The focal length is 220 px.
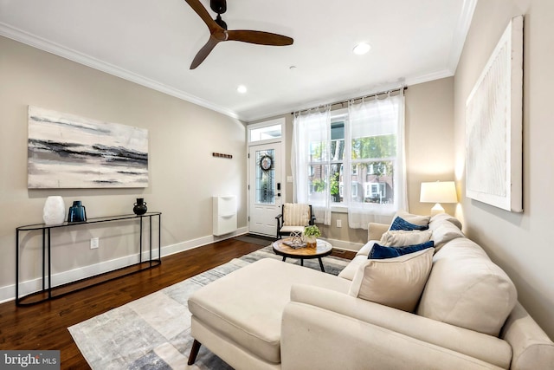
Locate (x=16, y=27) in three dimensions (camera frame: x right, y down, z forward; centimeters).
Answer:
(-255, -155, 216)

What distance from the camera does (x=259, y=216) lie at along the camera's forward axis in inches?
194

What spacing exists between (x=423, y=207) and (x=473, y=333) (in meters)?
2.79

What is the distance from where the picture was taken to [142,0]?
186 cm

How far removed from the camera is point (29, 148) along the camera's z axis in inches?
90.7

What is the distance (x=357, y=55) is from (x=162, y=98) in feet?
9.56

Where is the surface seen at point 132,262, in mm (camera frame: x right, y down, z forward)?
(-2055, 1092, 3125)

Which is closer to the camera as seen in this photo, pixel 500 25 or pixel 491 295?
pixel 491 295

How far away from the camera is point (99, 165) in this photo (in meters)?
2.78

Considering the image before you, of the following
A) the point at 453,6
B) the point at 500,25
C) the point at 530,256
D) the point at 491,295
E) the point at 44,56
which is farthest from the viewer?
the point at 44,56

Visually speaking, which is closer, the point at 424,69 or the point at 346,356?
the point at 346,356

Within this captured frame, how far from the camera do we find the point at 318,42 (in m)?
2.41

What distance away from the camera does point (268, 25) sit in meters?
2.17

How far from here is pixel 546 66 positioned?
843 millimetres

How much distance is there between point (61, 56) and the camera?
2.51 m

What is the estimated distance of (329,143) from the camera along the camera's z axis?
12.7ft

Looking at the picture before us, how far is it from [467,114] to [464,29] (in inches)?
33.9

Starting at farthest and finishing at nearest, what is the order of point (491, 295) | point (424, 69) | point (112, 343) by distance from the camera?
point (424, 69)
point (112, 343)
point (491, 295)

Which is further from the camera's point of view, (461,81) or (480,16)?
(461,81)

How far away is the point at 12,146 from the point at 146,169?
4.20 ft

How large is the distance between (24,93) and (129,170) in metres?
1.22

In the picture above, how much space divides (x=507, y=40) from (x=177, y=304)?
118 inches

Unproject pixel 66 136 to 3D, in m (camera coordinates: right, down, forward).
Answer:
(-2.42, -0.56, 2.53)
